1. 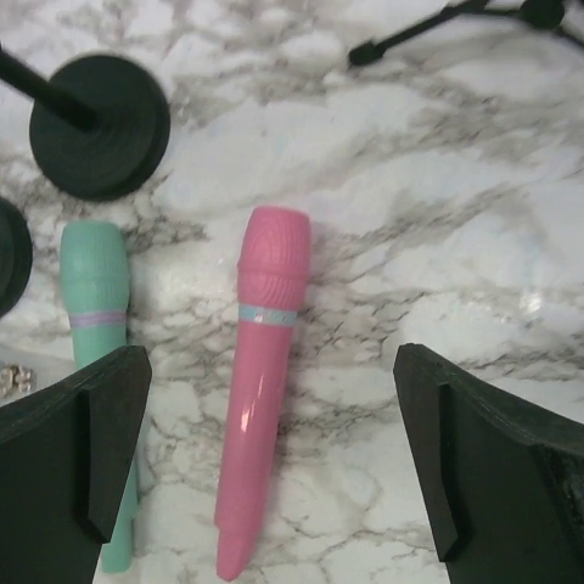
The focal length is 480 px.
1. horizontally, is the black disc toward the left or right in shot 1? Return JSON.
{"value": "left"}
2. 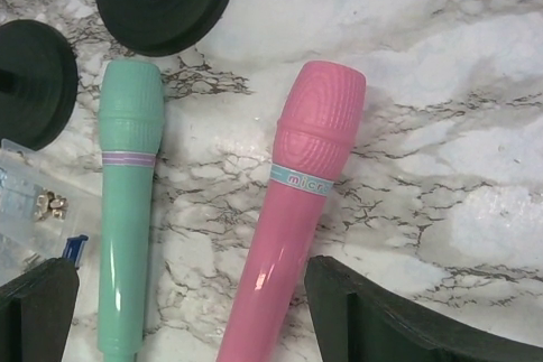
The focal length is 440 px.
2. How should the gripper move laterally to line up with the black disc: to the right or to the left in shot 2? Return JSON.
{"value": "left"}
